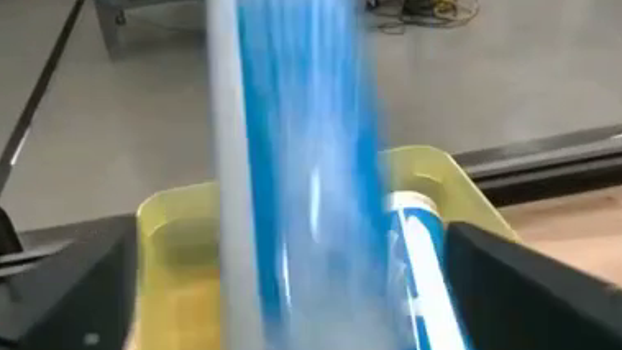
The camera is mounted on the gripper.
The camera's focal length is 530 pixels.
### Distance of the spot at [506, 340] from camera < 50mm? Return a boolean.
False

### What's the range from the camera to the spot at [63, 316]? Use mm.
68

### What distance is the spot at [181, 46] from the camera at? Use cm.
282.5

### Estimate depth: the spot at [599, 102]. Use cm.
215.3

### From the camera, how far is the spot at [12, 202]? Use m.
1.805

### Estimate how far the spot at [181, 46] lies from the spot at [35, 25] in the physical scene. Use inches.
48.4

